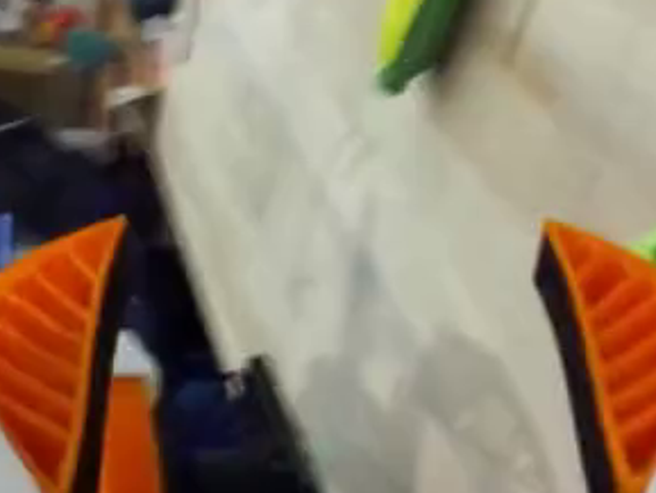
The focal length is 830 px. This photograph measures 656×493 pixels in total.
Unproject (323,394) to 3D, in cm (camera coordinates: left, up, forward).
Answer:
(0.3, -9.2, 52.4)

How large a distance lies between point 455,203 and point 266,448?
241mm

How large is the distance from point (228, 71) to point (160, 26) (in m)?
0.313

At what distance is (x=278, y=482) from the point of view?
0.518m

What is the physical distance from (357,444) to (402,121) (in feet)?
0.604

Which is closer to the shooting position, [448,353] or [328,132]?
[448,353]

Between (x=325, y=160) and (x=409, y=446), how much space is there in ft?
0.649

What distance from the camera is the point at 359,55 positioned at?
500mm

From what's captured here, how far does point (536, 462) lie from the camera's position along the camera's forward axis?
333mm

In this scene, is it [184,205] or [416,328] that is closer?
[416,328]

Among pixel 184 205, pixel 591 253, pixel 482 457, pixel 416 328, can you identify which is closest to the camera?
pixel 591 253

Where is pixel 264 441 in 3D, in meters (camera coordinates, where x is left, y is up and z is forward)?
(0.043, -0.132, 0.564)

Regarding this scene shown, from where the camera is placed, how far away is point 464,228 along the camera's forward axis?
1.270 ft

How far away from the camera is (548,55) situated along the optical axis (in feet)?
1.099

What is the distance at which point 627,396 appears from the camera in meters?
0.119

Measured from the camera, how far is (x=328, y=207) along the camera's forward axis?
534 millimetres

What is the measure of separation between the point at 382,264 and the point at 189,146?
0.456 metres

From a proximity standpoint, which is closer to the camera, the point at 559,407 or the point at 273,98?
the point at 559,407

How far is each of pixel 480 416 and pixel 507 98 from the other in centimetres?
14.0

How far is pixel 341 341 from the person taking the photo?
503 mm

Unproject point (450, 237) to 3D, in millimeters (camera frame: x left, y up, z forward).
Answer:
(-58, 4, 397)

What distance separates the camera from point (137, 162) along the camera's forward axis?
1108 mm

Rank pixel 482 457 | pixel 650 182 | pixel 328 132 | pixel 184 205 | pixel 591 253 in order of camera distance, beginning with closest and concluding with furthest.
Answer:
pixel 591 253 < pixel 650 182 < pixel 482 457 < pixel 328 132 < pixel 184 205
